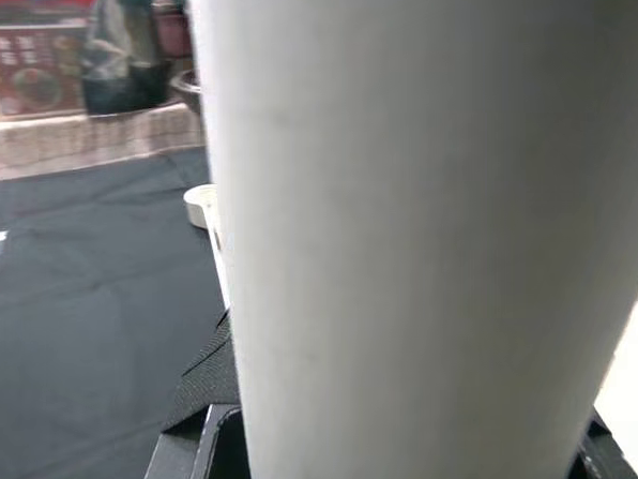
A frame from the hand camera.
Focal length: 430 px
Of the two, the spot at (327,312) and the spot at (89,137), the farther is the spot at (89,137).
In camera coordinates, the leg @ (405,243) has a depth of 44mm.
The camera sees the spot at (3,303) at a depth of 424mm.
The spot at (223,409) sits 68mm from the camera.
